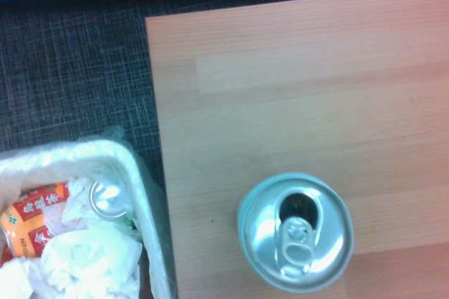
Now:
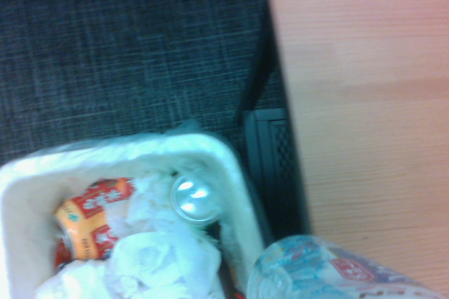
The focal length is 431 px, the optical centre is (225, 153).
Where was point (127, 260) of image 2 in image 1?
[58, 255]
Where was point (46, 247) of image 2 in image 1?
out of view
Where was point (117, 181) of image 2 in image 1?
[56, 185]
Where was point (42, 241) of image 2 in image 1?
out of view
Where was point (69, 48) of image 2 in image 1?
[38, 64]
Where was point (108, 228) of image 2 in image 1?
[47, 228]
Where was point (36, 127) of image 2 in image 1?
[9, 139]
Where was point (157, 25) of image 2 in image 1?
[118, 40]
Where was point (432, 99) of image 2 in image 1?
[276, 103]
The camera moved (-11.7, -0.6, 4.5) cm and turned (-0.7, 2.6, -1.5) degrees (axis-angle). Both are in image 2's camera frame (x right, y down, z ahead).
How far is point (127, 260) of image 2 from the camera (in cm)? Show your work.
In image 1: (58, 255)
Lens distortion: small
Corrected for the turn = (58, 255) rotated by (0.7, -2.6, 1.5) degrees = (33, 247)
Parallax in x = 33 − 127 = -94 px
Pixels from centre = 33 − 225 = -192 px
Depth = (focal length × move right − pixels from centre × move ahead) ÷ parallax = (431 × (-11.7) − (-192) × 4.5) ÷ (-94) = (-5042.7 − (-864)) ÷ (-94) = -4178.7 ÷ (-94) = 44.5 cm
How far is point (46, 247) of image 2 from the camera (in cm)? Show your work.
In image 1: out of view, so can't triangulate
Depth ≈ 45.0 cm
